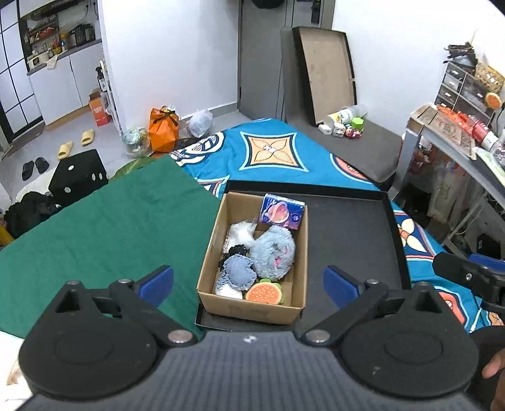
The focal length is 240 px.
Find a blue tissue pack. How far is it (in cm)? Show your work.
Location: (283, 211)
Edge pixels: (261, 206), (301, 217)
Apparent span = sqrt((301 - 261)**2 + (217 - 206)**2) = 41 px
Physical span ~ 7.0 cm
Distance = focal length * physical span / apparent span = 240 * 7.0 / 41 = 41.0 cm
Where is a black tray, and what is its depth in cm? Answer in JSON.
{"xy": [353, 229], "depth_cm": 47.6}
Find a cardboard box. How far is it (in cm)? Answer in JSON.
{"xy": [102, 119], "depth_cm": 158.0}
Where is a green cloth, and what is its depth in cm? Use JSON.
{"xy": [153, 217], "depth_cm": 50.2}
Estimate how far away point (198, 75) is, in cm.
134.9
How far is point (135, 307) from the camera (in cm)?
7.1
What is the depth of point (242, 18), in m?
1.18
